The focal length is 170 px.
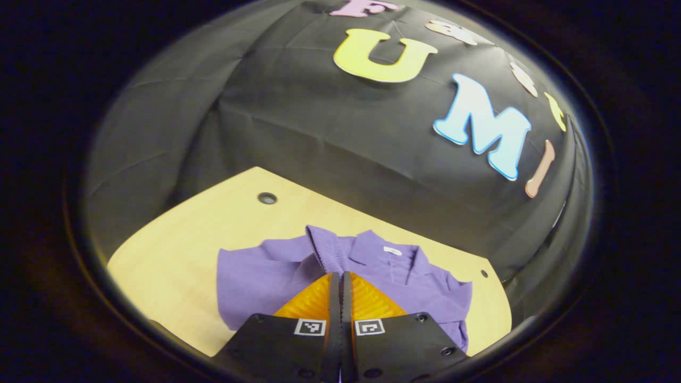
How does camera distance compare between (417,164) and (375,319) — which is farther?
(417,164)

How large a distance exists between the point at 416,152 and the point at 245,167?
702 millimetres

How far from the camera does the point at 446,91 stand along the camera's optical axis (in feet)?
1.256

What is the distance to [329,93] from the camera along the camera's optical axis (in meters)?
0.487

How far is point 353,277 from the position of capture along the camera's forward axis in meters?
0.121

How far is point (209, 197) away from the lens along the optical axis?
13.27 inches

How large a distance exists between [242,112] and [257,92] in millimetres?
122

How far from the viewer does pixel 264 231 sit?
32.9 cm

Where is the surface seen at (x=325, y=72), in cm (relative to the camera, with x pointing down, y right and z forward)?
(-50.3, -5.3, 45.8)

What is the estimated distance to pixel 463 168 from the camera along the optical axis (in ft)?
1.454

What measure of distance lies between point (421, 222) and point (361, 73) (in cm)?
63.8

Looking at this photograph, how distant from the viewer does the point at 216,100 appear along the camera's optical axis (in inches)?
22.33

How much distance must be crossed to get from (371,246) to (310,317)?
0.358 meters

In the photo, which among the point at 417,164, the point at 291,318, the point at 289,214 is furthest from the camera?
the point at 417,164

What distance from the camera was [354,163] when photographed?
0.537m

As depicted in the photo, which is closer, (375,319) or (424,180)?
(375,319)

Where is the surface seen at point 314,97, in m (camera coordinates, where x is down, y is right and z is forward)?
(-0.389, -0.091, 0.501)

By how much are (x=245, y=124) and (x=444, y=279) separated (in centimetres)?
96.9

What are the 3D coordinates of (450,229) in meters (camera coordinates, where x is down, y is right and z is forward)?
(0.152, 0.431, 0.552)

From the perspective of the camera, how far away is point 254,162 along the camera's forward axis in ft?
2.122

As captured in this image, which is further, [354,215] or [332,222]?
[354,215]

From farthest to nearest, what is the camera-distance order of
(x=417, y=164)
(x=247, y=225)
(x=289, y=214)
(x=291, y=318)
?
(x=417, y=164)
(x=289, y=214)
(x=247, y=225)
(x=291, y=318)

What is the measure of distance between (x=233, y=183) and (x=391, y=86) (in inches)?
23.80
